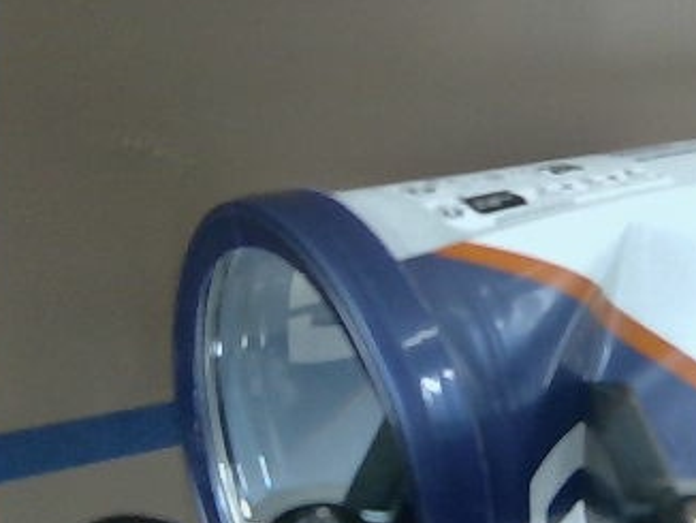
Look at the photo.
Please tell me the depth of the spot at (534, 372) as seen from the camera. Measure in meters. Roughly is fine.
The spot at (534, 372) has a depth from the camera of 0.14 m.
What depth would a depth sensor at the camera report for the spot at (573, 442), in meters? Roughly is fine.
The camera sees the spot at (573, 442) at a depth of 0.14 m.
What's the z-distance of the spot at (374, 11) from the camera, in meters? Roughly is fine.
Relative to the camera, the spot at (374, 11) sits at a depth of 0.19 m.
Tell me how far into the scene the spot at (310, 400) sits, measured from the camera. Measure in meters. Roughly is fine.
The estimated depth of the spot at (310, 400) from the camera is 0.19 m.
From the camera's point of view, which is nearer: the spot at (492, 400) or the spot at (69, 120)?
In the comparison between the spot at (492, 400) and the spot at (69, 120), the closer to the camera is the spot at (492, 400).
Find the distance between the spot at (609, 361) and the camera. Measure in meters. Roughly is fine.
From the viewpoint of this photo, the spot at (609, 361) is 0.15 m away.
